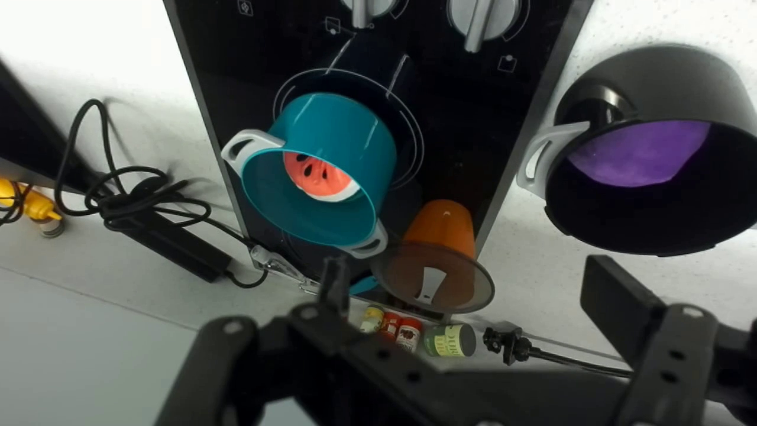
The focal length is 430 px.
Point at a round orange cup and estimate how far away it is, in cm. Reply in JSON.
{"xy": [441, 225], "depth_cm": 39.2}
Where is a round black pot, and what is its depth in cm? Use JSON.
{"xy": [677, 83], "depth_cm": 23.2}
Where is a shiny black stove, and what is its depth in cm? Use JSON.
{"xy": [467, 119], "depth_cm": 34.3}
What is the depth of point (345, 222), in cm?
39.4
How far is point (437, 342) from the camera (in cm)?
61.2
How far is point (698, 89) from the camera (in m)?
0.23
